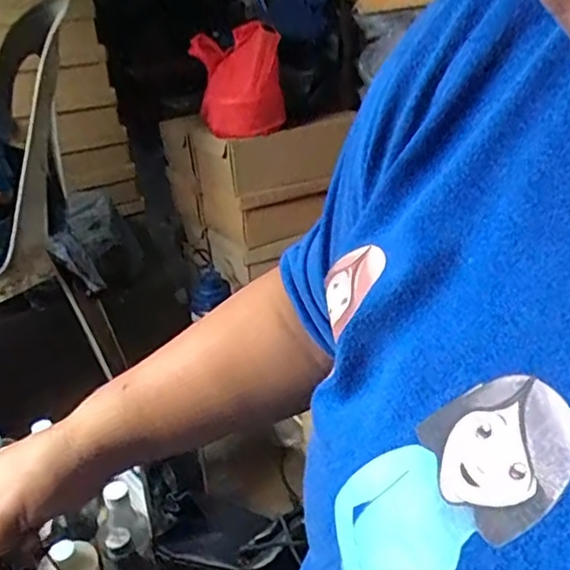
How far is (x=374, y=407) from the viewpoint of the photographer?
207 mm

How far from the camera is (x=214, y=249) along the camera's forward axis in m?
1.251

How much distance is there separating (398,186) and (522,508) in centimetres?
12.2

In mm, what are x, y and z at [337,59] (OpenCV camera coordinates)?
(103, -440, 1183)

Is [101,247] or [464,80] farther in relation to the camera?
[101,247]

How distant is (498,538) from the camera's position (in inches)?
6.38

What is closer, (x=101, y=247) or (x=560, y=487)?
(x=560, y=487)

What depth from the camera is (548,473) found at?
164 mm

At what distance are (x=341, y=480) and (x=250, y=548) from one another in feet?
1.665

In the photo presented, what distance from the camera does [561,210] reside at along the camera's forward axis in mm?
181

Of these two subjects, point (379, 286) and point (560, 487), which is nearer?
point (560, 487)

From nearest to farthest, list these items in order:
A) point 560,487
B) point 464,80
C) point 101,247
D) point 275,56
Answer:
point 560,487
point 464,80
point 275,56
point 101,247

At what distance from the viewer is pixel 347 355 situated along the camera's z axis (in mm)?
221

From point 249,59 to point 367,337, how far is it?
924 mm

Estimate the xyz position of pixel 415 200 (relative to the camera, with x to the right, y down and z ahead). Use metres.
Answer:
(0.048, -0.031, 0.223)

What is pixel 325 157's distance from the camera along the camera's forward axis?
123.2cm

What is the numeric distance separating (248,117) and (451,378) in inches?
36.94

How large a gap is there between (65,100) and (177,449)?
4.715 feet

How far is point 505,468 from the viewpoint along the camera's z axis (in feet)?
0.560

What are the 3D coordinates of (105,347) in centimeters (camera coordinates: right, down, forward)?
(-38.4, 13.3, 129.9)

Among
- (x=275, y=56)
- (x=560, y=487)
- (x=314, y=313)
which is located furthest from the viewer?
(x=275, y=56)

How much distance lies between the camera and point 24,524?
0.383 meters

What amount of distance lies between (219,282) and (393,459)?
0.903 m
